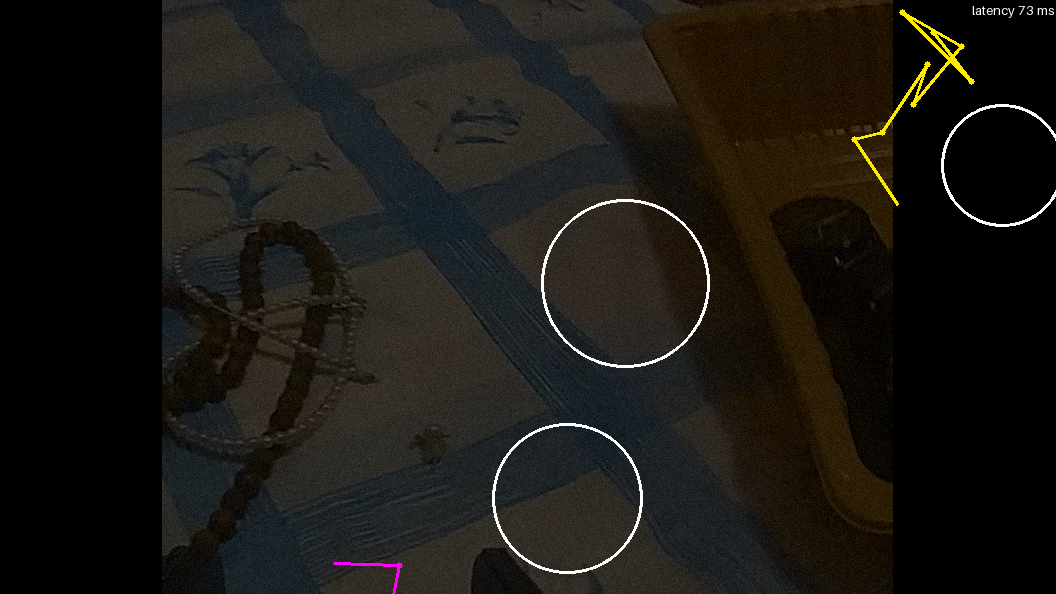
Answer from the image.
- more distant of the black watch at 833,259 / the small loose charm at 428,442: The black watch.
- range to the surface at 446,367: 27 cm.
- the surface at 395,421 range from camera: 25 cm.
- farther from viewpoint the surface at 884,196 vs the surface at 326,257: The surface at 884,196.
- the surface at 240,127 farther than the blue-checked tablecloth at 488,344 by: 7 cm.
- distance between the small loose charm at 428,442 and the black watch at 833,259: 16 cm.
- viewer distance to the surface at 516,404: 27 cm.
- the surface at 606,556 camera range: 23 cm.
